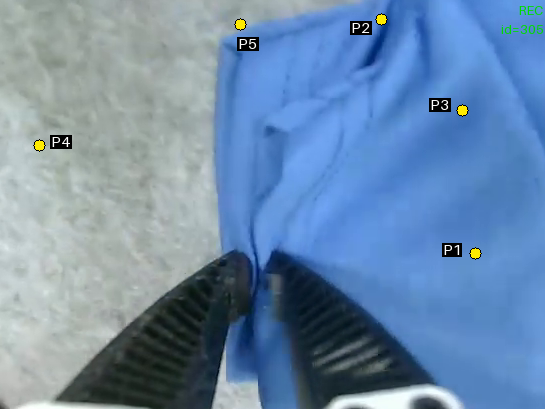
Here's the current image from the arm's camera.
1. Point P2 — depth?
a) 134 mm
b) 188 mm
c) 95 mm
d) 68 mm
c
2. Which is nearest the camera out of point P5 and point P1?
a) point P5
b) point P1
a
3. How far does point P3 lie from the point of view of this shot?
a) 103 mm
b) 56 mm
a
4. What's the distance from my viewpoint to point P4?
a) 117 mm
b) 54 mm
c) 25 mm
a
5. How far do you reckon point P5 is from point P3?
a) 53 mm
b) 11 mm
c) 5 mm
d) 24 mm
a
